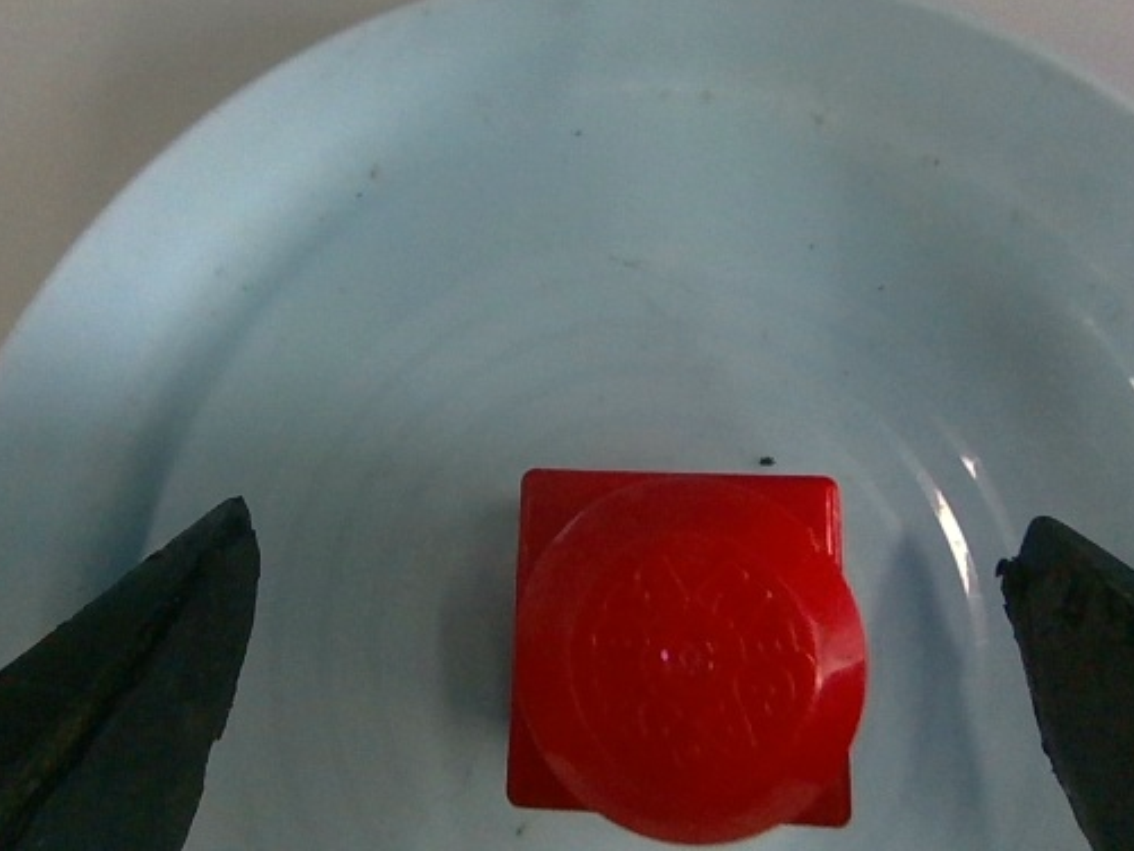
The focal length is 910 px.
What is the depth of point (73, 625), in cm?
7.7
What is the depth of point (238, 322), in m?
0.13
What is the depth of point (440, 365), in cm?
13.3
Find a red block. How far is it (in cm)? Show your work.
Location: (682, 652)
Opposite edges: (515, 654), (865, 663)
Apparent size = √((865 - 515)² + (663 - 654)²) = 350 px
Physical size ≈ 3.0 cm
Depth = focal length × physical size / apparent size = 910 × 3.0 / 350 = 7.8 cm
